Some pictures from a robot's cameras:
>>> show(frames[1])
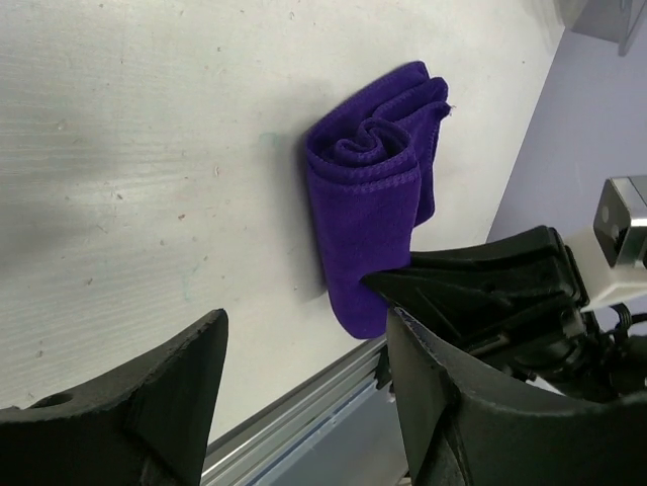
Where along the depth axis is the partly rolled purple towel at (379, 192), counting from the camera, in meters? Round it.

0.22 meters

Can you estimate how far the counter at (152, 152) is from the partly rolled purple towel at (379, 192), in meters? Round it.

0.12 meters

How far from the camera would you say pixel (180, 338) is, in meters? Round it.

0.11 meters

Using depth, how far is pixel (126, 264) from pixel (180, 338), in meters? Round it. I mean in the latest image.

0.09 meters

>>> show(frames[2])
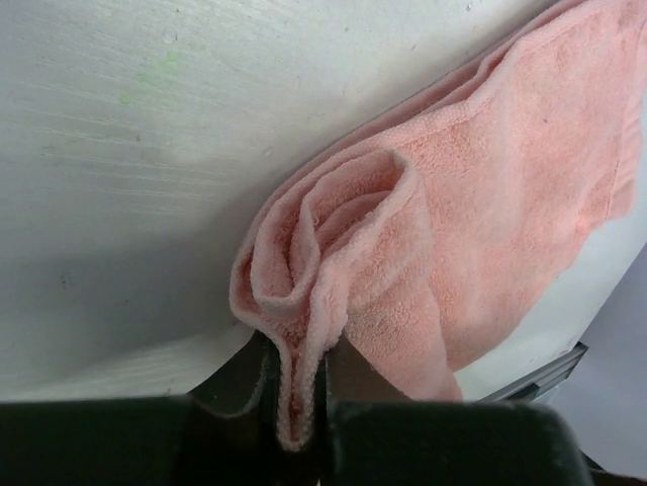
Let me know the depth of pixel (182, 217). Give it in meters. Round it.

0.12 meters

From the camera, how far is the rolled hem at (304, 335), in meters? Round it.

0.11 meters

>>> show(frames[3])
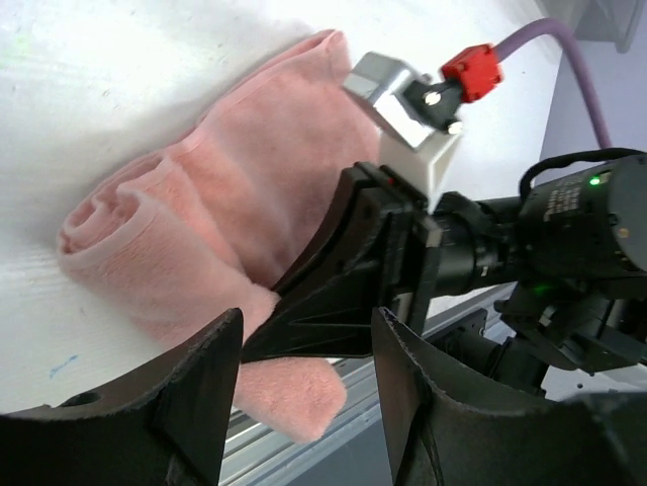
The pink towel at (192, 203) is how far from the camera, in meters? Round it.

0.21 meters

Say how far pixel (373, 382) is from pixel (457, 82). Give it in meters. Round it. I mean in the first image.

0.37 meters

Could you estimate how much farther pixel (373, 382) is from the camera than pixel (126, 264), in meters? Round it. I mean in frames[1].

0.33 meters

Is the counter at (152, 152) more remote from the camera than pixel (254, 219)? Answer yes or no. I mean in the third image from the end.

no

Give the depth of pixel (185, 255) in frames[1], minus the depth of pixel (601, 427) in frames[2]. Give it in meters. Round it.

0.17 meters

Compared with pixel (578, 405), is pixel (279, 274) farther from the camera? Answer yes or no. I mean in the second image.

yes

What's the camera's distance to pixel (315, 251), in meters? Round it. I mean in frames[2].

0.12 meters

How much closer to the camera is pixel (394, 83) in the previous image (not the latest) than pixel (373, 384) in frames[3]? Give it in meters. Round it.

0.31 meters

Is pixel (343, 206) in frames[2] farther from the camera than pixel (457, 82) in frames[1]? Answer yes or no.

no

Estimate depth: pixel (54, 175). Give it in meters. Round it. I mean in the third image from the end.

0.14 meters

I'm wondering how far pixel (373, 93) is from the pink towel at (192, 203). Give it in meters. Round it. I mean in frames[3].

0.11 meters

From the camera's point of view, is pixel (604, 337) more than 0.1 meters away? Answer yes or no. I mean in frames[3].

yes

